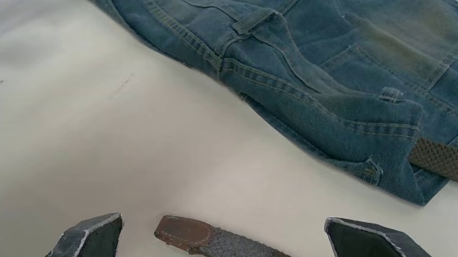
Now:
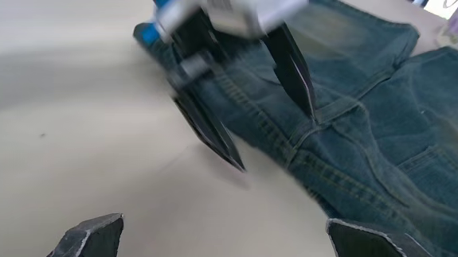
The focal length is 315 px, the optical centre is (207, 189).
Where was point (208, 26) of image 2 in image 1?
out of view
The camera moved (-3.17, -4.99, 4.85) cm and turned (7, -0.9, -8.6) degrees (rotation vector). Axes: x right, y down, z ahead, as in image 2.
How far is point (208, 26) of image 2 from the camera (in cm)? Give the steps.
In image 1: out of view, so can't triangulate
Depth ≈ 19.7 cm
